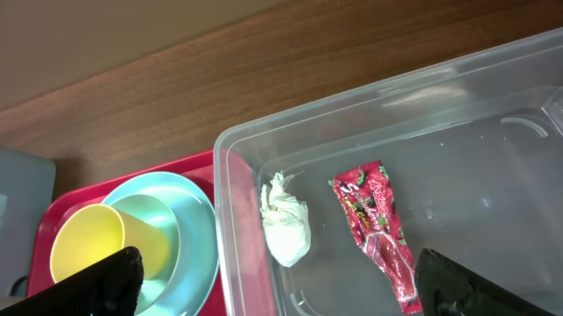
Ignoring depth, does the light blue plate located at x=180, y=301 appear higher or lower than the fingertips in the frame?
lower
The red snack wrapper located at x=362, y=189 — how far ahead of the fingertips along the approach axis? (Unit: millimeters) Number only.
173
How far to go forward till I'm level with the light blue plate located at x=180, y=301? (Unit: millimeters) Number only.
132
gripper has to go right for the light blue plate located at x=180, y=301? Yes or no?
no
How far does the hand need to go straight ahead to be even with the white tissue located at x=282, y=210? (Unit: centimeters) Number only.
16
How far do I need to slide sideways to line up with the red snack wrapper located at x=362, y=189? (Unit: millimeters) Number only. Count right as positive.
82
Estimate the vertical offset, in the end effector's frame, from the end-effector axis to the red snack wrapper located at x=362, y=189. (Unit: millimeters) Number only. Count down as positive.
76
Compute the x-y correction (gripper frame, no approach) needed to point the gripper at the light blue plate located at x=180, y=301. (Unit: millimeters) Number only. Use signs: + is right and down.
-102, 187
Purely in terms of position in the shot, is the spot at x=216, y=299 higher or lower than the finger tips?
lower
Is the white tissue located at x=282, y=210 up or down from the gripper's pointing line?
down
